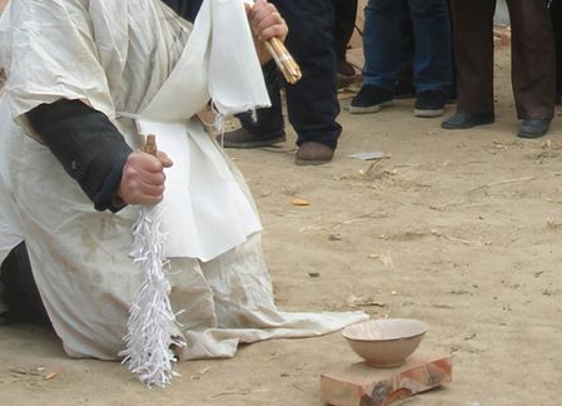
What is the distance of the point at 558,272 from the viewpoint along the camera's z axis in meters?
8.19

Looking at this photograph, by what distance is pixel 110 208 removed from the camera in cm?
642

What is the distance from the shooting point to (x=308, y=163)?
11696mm

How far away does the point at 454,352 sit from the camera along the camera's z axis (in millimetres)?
6897

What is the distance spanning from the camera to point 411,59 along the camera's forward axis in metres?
14.3

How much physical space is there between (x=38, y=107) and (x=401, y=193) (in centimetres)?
428

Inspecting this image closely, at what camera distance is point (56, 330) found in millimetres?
6922

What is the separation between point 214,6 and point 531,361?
4.36ft

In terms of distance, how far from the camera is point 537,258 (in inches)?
336

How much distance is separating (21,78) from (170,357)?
2.76ft

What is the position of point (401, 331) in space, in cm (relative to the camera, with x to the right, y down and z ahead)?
(31, 33, 636)

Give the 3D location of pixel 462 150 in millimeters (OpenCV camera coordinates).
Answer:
(870, -249, 11958)

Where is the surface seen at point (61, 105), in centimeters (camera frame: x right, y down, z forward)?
(-57, -25, 645)

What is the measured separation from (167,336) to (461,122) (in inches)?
251

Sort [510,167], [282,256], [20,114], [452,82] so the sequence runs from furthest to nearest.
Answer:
[452,82] > [510,167] > [282,256] > [20,114]

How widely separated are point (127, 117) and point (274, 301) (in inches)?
45.4

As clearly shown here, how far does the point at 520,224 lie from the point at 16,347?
2.91m

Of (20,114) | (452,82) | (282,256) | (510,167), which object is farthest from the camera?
(452,82)

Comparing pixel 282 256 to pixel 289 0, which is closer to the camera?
pixel 282 256

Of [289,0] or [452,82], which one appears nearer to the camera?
[289,0]

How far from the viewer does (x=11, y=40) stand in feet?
21.9

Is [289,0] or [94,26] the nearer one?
[94,26]

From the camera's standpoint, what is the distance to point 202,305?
276 inches
